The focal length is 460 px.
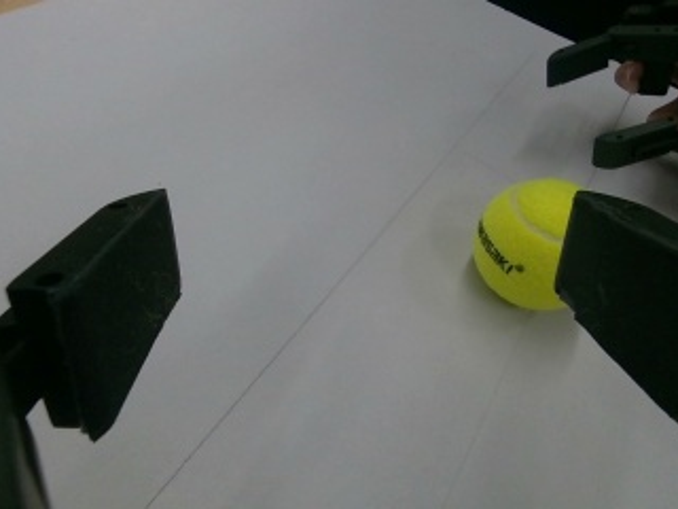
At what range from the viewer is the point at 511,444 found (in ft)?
0.671

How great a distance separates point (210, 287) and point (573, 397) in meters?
0.185

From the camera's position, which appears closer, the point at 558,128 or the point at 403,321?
the point at 403,321

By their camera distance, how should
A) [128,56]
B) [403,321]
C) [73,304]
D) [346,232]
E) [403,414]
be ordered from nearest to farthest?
1. [73,304]
2. [403,414]
3. [403,321]
4. [346,232]
5. [128,56]

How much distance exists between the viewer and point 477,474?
194 mm

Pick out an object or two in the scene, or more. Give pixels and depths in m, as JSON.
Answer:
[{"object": "tennis ball", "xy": [524, 242], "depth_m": 0.207}]

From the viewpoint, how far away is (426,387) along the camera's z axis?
0.700 ft

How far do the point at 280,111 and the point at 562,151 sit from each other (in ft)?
0.698

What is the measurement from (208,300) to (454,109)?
23.9cm

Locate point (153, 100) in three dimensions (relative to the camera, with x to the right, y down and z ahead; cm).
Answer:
(-11.8, -9.7, 29.0)

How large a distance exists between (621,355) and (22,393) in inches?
3.80

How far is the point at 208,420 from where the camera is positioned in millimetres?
185

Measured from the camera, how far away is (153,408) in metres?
0.184

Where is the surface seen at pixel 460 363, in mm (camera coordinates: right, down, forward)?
(59, 53, 224)

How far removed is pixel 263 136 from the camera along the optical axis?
0.950 feet

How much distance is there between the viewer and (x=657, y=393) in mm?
75

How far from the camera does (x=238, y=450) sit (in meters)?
0.181

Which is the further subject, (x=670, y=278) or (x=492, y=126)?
(x=492, y=126)
